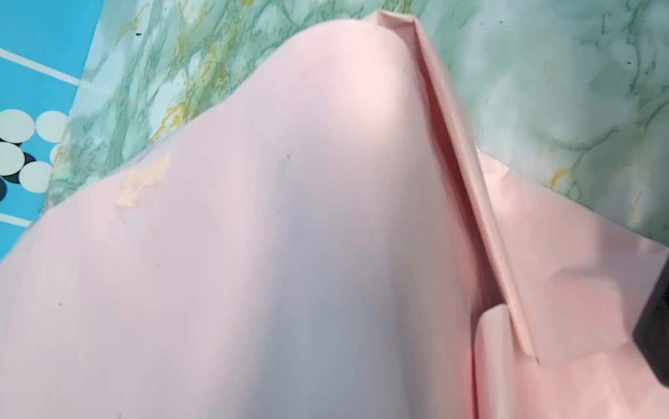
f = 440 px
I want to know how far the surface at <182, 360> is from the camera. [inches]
5.3
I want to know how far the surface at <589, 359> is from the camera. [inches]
5.0
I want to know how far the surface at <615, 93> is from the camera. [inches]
5.3
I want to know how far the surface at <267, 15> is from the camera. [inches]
10.2
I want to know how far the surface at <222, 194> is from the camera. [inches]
5.5
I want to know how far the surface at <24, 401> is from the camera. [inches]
6.6
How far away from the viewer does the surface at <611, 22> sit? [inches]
5.5
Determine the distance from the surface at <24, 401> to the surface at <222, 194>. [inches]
3.9
